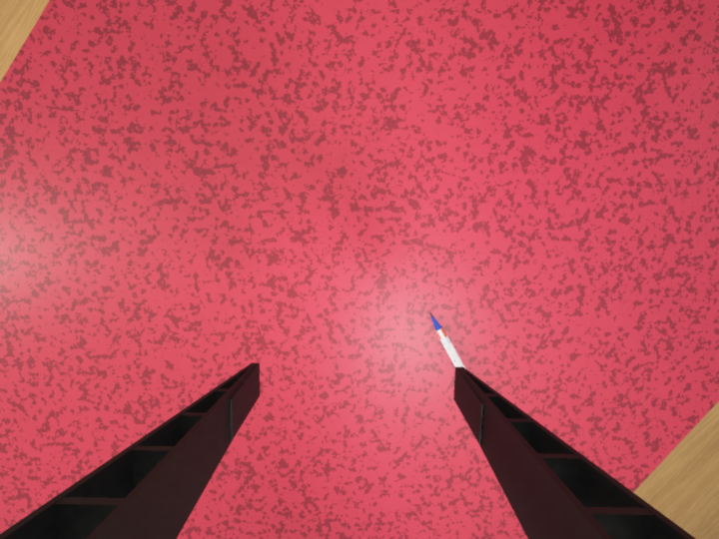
* **the surface at 619,170 ↔ the pen seen at 446,343 distance (mm):** 200
* **viewer distance to the surface at 585,157 (mm):** 258
* **range to the surface at 619,170 (mm):** 259
* **depth at the pen seen at 446,343 (mm):** 268
